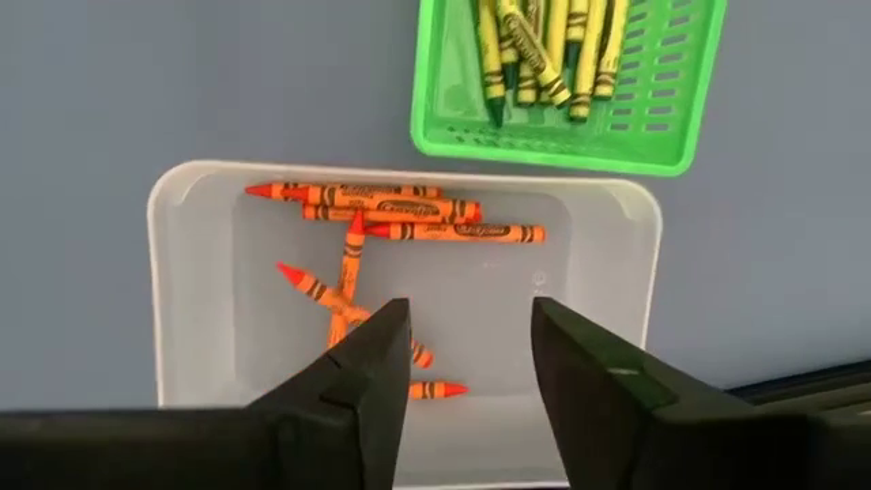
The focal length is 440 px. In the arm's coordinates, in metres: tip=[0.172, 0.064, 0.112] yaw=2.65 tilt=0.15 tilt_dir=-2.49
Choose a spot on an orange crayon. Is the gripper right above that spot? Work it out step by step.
Orange crayon: at (472, 232)
Going straight down, the gripper lands at: (441, 233)
Error right in the picture: about 0.015 m
Error up in the picture: about 0.000 m
Picture right, in the arm's axes = (cos(yaw), sin(yaw)) = (cos(2.65), sin(2.65)) = (-0.882, 0.472)
Picture up, in the arm's axes = (-sin(yaw), cos(yaw)) = (-0.472, -0.882)
Move = error right * picture right + error up * picture up = 0.015 * (-0.882, 0.472) + 0.000 * (-0.472, -0.882) = (-0.013, 0.007) m
New position = tip + move = (0.172, 0.064) + (-0.013, 0.007) = (0.159, 0.071) m
Length of the move = sqrt((-0.013)^2 + 0.007^2) = 0.015 m
Lined up (within 0.02 m)? 0.015 < 0.02, so yes
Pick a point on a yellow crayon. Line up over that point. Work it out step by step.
Yellow crayon: at (527, 42)
Going straight down, the gripper lands at: (441, 233)
Error right in the picture: about 0.038 m
Error up in the picture: about 0.086 m
Picture right, in the arm's axes = (cos(yaw), sin(yaw)) = (cos(2.65), sin(2.65)) = (-0.882, 0.472)
Picture up, in the arm's axes = (-sin(yaw), cos(yaw)) = (-0.472, -0.882)
Move = error right * picture right + error up * picture up = 0.038 * (-0.882, 0.472) + 0.086 * (-0.472, -0.882) = (-0.074, -0.058) m
New position = tip + move = (0.172, 0.064) + (-0.074, -0.058) = (0.098, 0.006) m
Length of the move = sqrt((-0.074)^2 + (-0.058)^2) = 0.094 m
Lined up already (within 0.02 m)? 0.094 >= 0.02, so no
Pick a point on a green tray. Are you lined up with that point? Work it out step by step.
Green tray: at (636, 138)
Going straight down, the gripper lands at: (441, 233)
Error right in the picture: about 0.082 m
Error up in the picture: about 0.045 m
Picture right, in the arm's axes = (cos(yaw), sin(yaw)) = (cos(2.65), sin(2.65)) = (-0.882, 0.472)
Picture up, in the arm's axes = (-sin(yaw), cos(yaw)) = (-0.472, -0.882)
Move = error right * picture right + error up * picture up = 0.082 * (-0.882, 0.472) + 0.045 * (-0.472, -0.882) = (-0.094, -0.001) m
New position = tip + move = (0.172, 0.064) + (-0.094, -0.001) = (0.078, 0.063) m
Length of the move = sqrt((-0.094)^2 + (-0.001)^2) = 0.094 m
Lined up (within 0.02 m)? 0.094 >= 0.02, so no
